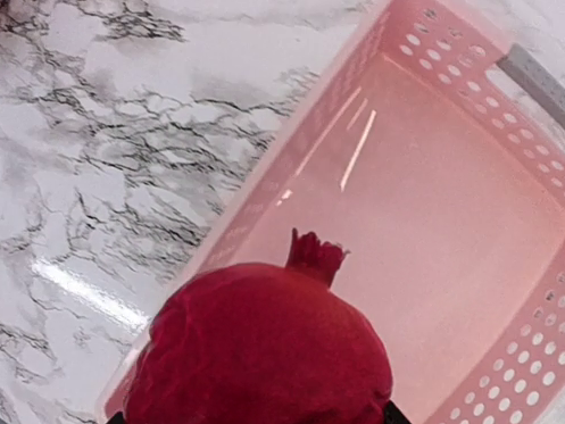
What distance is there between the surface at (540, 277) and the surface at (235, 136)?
23.6 centimeters
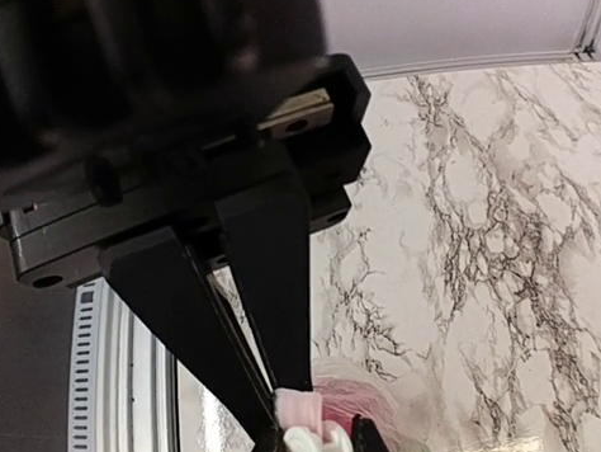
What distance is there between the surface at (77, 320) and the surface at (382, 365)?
35.7 centimeters
